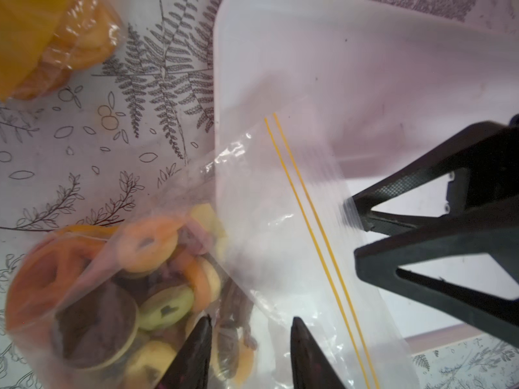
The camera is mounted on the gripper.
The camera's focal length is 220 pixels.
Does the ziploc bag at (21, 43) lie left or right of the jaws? Left for the ziploc bag at (21, 43).
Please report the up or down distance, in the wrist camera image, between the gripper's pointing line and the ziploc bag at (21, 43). Estimate: 0.103 metres up.
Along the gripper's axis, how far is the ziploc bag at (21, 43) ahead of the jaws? Around 0.049 metres forward.
